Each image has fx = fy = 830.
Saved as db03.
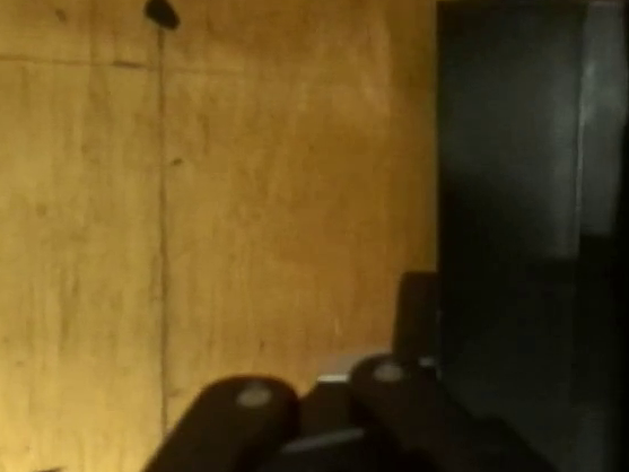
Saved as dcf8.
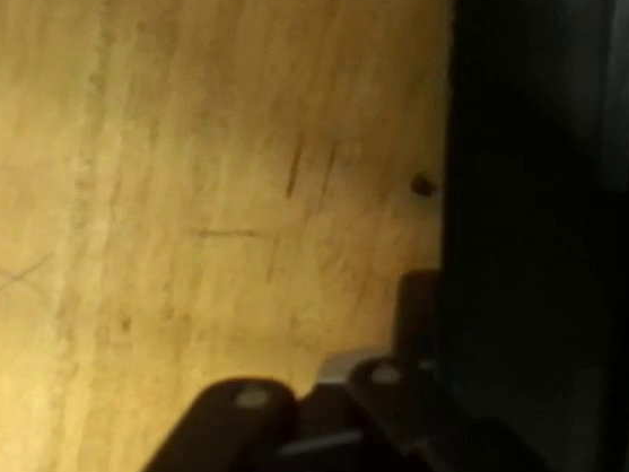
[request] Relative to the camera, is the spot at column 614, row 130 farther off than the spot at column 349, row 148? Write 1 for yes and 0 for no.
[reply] 0
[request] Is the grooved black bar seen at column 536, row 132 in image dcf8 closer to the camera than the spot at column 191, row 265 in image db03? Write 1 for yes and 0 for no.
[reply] 1
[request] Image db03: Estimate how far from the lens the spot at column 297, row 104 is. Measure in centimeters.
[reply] 16.4 centimetres.
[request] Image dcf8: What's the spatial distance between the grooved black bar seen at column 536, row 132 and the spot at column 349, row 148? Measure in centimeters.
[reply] 3.9 centimetres.
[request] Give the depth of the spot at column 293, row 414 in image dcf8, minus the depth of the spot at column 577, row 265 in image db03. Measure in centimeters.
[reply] -2.4 centimetres.
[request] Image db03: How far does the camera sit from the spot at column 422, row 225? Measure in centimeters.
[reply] 17.1 centimetres.
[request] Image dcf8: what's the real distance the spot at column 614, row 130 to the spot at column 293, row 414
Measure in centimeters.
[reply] 6.6 centimetres.
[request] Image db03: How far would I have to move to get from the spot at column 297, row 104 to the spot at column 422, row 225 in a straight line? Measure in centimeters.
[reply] 3.5 centimetres.
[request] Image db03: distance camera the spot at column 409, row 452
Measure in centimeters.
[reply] 10.1 centimetres.
